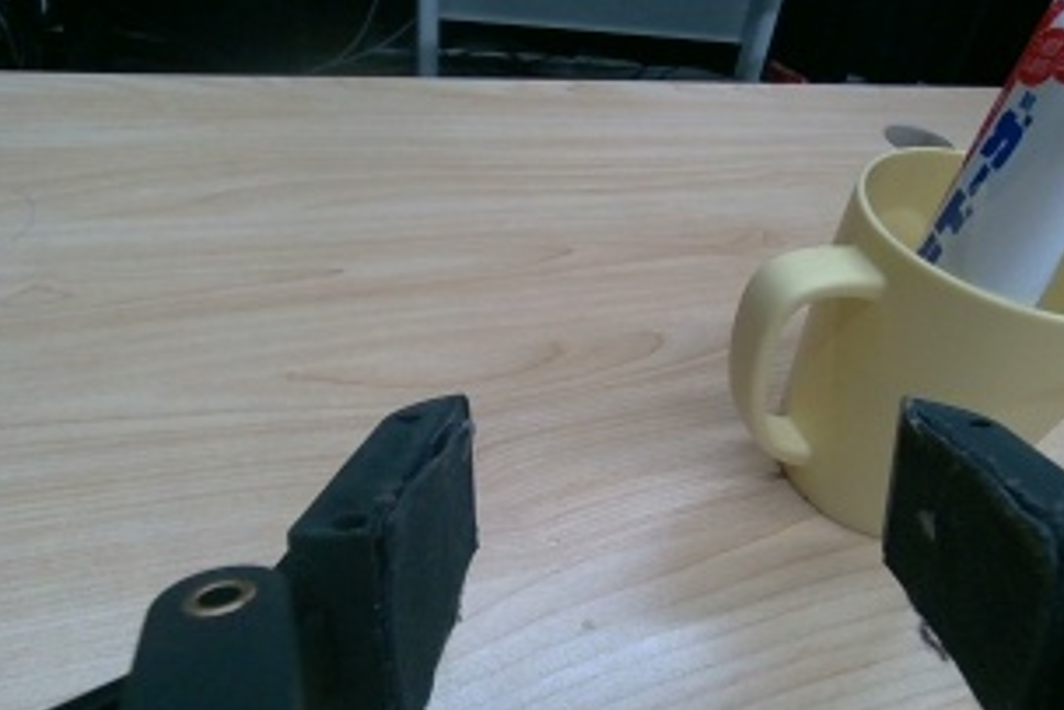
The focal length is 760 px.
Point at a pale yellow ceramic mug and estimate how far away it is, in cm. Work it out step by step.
Location: (915, 334)
Endpoints: (841, 225), (1038, 434)
Span in pixels = √((1038 − 841)² + (434 − 225)²) = 287 px
Physical span ≈ 8.1 cm
Distance = focal length × physical span ÷ span in pixels = 760 × 8.1 ÷ 287 = 21.4 cm
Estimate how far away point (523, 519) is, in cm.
23.5
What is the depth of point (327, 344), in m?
0.27
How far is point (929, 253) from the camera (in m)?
0.20
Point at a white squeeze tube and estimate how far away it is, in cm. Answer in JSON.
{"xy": [1048, 138], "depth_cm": 16.5}
